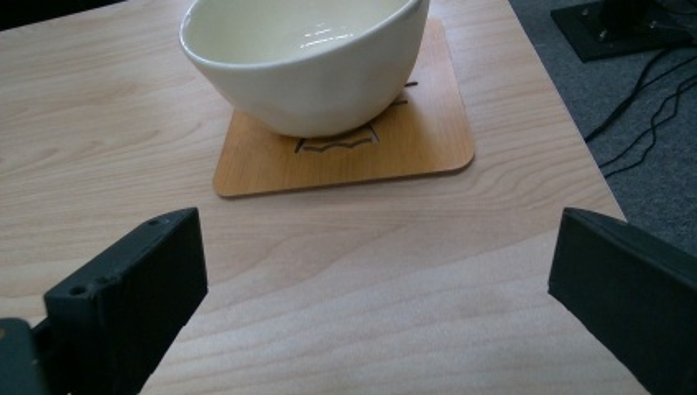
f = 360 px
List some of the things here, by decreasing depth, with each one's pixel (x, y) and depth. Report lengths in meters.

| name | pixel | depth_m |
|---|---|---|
| black metal base | [590, 40] | 1.151 |
| black cable | [607, 122] | 0.979 |
| brown wooden board | [424, 130] | 0.187 |
| white ceramic bowl | [301, 68] | 0.135 |

